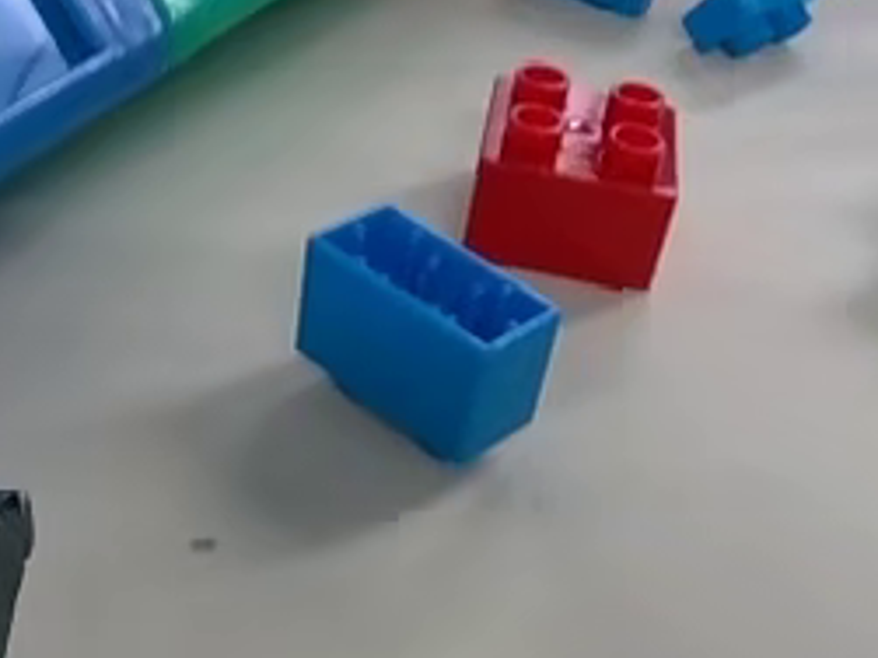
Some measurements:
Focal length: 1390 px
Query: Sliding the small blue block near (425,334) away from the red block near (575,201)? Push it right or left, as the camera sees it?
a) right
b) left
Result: b
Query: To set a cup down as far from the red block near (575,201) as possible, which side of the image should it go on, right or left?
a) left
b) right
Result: a
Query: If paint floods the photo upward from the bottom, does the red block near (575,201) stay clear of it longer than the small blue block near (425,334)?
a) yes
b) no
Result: a
